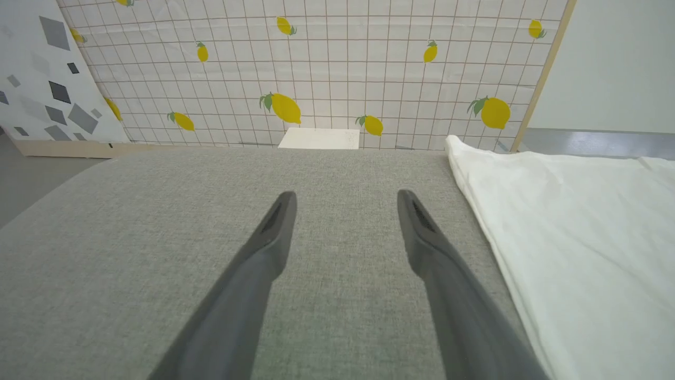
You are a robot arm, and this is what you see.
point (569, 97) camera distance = 0.841 m.
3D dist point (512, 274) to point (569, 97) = 1.039 m.
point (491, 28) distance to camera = 0.599 m.
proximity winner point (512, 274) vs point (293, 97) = Point (512, 274).
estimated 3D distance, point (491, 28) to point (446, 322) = 0.750 m.
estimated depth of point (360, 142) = 0.822 m.
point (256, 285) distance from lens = 0.072 m.
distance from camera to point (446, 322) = 0.065 m.
